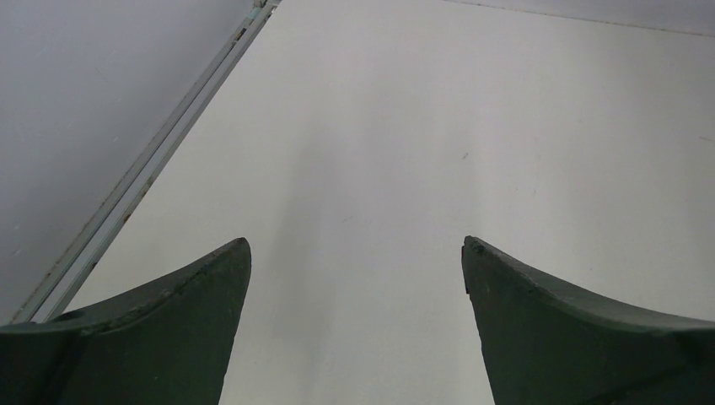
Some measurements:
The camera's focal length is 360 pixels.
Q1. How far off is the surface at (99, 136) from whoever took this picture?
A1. 12.2 in

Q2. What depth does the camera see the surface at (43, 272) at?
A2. 11.0 in

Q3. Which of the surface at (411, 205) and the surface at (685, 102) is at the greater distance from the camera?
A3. The surface at (685, 102)

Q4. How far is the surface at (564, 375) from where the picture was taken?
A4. 3.1 in

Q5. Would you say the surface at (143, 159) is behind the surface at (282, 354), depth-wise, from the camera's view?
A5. Yes

